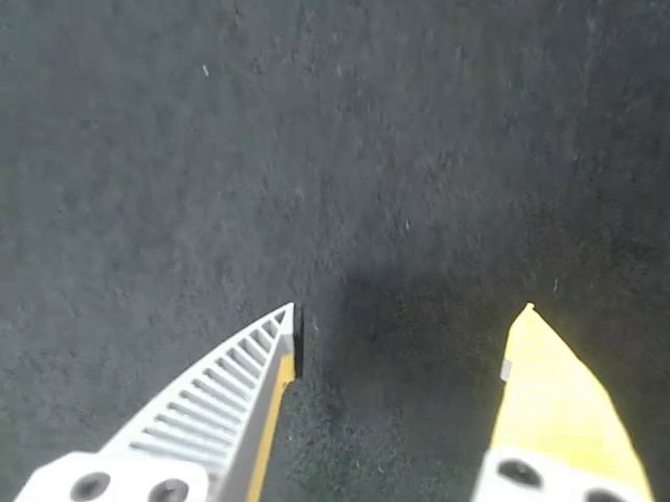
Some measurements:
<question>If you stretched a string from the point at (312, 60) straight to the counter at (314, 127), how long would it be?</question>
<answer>Approximately 0.8in.</answer>
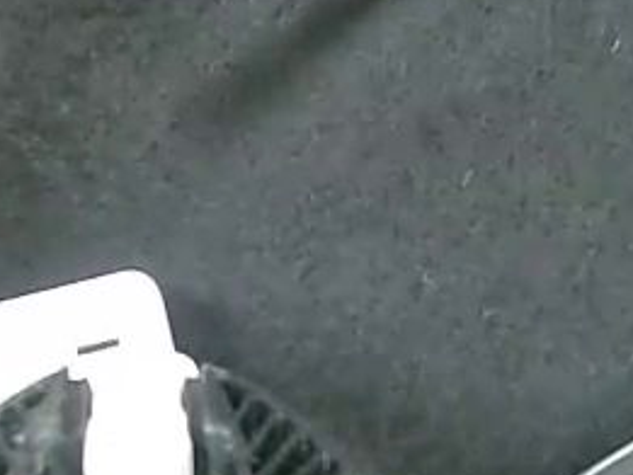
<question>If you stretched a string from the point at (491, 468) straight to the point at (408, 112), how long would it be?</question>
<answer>Approximately 2.2in.</answer>
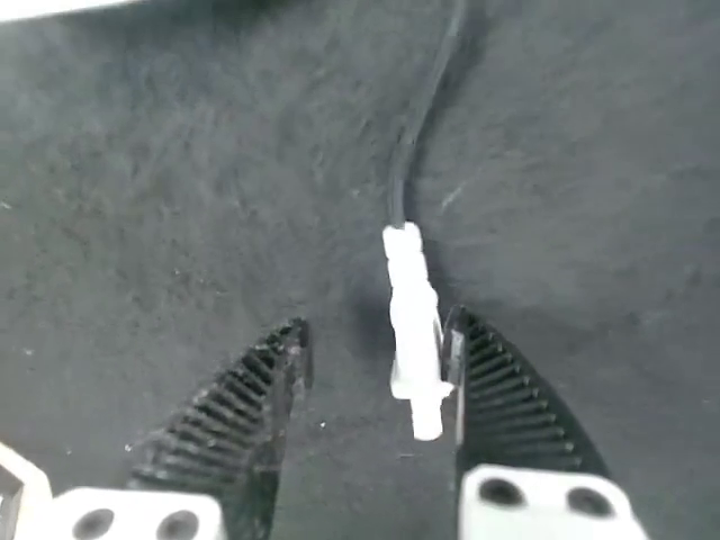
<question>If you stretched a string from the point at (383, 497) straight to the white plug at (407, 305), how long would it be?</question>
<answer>Approximately 3.2in.</answer>
